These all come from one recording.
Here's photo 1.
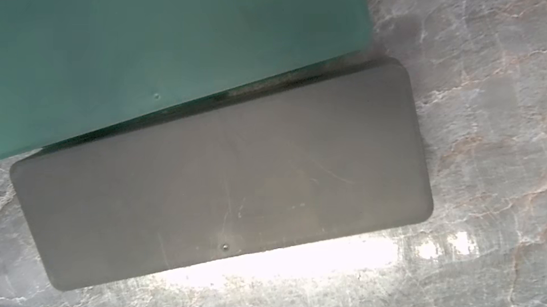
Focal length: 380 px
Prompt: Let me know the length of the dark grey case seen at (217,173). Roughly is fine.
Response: 0.19 m

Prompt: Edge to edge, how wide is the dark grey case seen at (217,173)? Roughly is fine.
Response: 0.07 m

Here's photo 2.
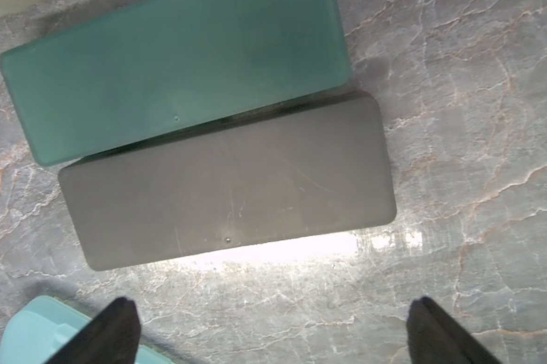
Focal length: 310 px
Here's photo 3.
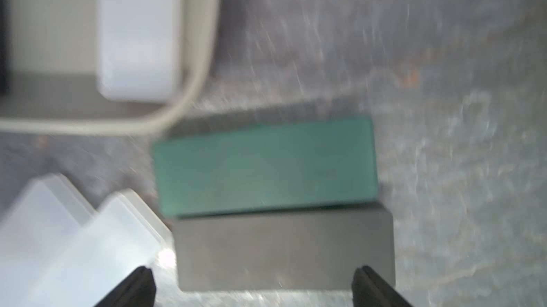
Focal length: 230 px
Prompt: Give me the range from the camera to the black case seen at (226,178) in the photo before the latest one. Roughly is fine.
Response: 0.17 m

